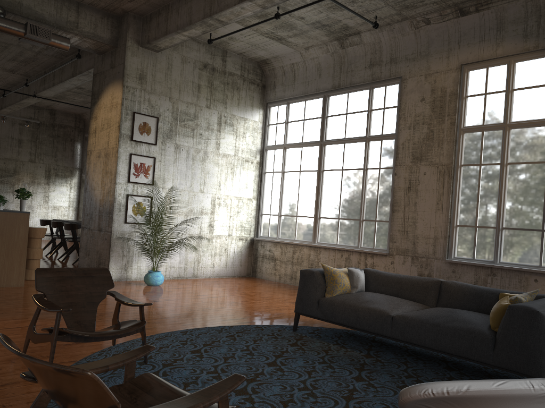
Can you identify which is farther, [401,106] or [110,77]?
[110,77]

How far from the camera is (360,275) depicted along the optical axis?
5.96m

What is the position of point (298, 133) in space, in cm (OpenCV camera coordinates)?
(61, -200, 1093)

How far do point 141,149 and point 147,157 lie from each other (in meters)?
0.20

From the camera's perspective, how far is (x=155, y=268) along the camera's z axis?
9.10m

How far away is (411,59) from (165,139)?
16.8 feet

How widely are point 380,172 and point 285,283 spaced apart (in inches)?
135

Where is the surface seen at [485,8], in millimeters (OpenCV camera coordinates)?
(3494, -3464, 7732)

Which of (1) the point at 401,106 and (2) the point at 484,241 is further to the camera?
(1) the point at 401,106

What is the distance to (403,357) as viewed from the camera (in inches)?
206

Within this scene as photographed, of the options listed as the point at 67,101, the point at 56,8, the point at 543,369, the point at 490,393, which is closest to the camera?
the point at 490,393

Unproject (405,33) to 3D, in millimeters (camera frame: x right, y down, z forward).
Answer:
(2497, -3480, 8836)

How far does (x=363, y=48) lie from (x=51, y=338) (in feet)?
26.6

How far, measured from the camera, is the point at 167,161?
32.6 feet

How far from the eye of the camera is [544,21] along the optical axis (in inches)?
284

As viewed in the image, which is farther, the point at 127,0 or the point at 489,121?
the point at 127,0

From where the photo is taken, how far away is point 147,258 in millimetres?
9099

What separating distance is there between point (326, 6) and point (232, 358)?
6443mm

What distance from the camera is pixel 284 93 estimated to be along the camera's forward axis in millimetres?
11249

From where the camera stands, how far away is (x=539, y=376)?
3925 millimetres

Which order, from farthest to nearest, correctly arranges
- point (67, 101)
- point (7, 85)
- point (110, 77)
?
point (67, 101)
point (7, 85)
point (110, 77)

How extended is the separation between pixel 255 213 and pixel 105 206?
3.71 metres

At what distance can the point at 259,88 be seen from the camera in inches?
458
